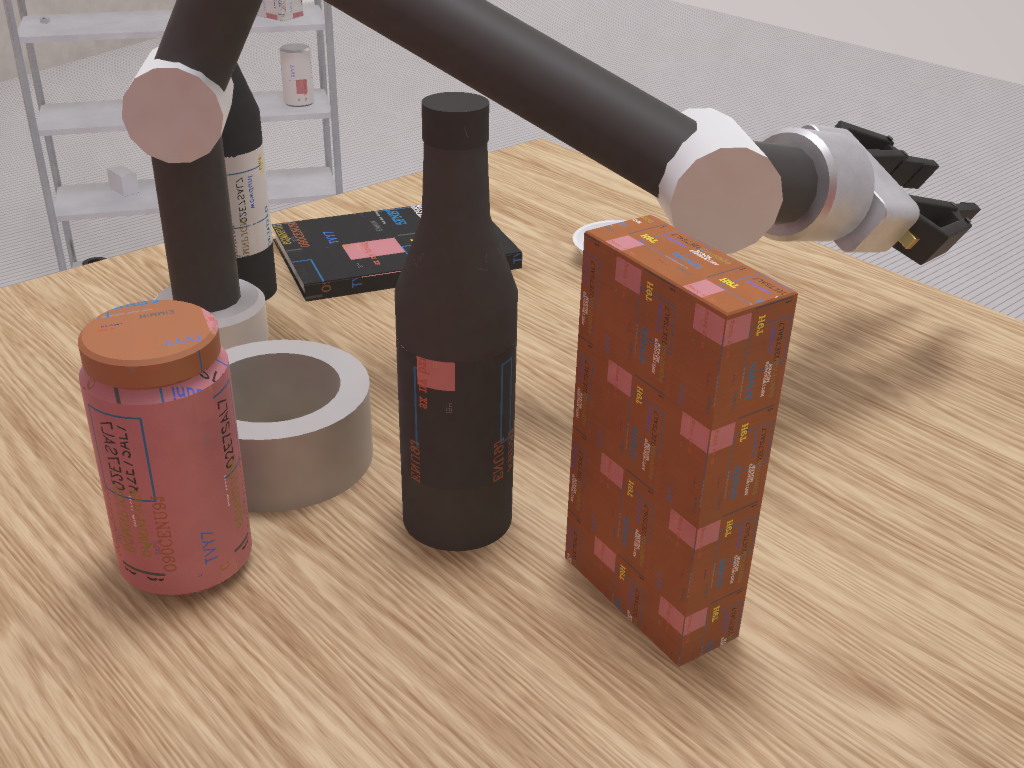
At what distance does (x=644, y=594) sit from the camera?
20.58 inches

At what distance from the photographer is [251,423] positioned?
0.596m

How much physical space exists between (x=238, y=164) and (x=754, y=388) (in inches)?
17.73

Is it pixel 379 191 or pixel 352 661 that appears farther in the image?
pixel 379 191

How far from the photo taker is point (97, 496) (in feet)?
2.024

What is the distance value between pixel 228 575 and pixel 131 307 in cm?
14.0

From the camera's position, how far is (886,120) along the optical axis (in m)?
4.259

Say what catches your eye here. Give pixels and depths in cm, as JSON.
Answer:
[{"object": "jar", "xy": [166, 445], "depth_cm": 49.8}]

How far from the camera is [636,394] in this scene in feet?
1.587

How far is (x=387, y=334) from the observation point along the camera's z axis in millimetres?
784

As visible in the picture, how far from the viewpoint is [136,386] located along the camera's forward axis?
48.2 centimetres

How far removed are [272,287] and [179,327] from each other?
329 millimetres

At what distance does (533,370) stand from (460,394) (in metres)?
0.217

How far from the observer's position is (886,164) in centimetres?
73.0

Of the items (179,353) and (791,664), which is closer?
(179,353)

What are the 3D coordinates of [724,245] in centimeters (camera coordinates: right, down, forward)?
(11.0, -7.1, 57.0)

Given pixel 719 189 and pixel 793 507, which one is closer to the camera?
pixel 719 189

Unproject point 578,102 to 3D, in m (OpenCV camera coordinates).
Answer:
(0.035, -0.146, 0.575)
